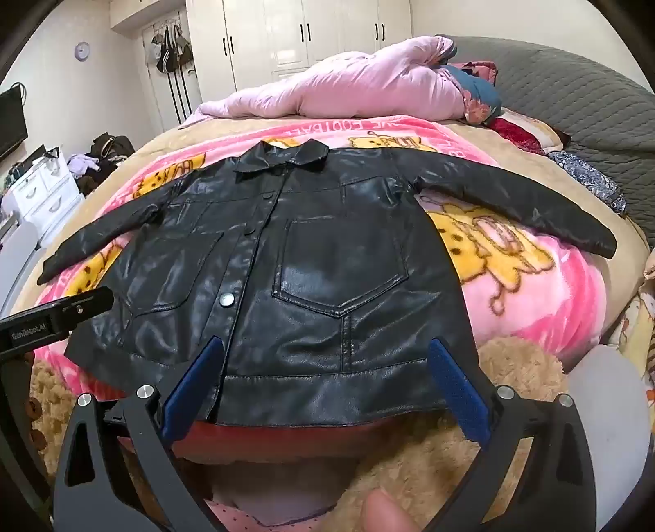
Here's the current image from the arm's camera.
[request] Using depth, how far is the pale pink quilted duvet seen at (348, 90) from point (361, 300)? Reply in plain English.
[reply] ~87.4 centimeters
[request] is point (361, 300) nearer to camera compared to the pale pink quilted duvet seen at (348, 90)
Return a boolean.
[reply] True
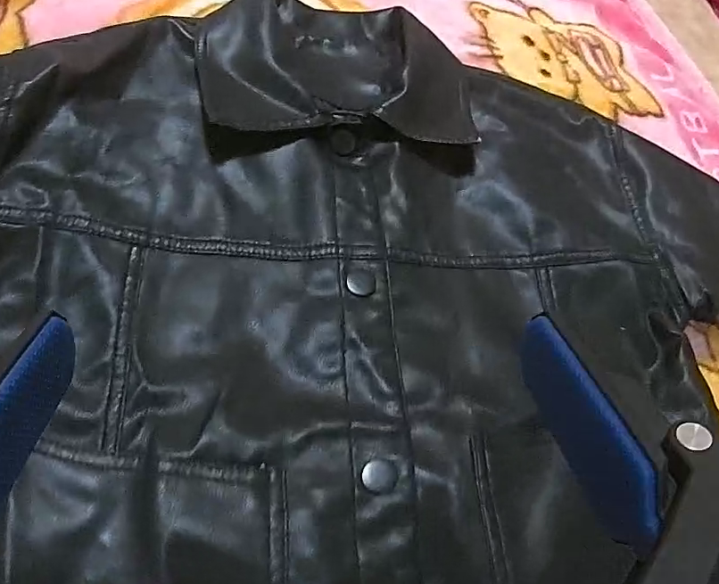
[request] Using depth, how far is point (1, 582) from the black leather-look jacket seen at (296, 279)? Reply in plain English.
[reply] ~21.5 centimeters
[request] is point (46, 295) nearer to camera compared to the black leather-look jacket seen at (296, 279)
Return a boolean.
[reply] True
